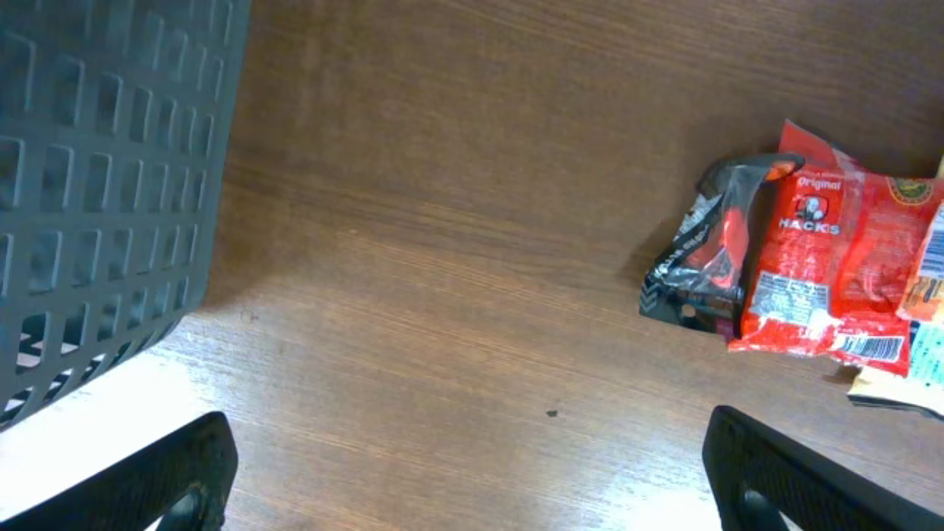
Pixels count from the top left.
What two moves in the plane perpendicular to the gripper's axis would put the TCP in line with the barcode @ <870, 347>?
Move the gripper 26.8 cm right and 11.7 cm down.

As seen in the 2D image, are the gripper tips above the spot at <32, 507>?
Yes.

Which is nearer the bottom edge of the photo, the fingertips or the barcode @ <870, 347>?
The fingertips are nearer the bottom of the photo than the barcode @ <870, 347>.

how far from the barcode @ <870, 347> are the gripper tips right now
About 35.1 cm straight-line.

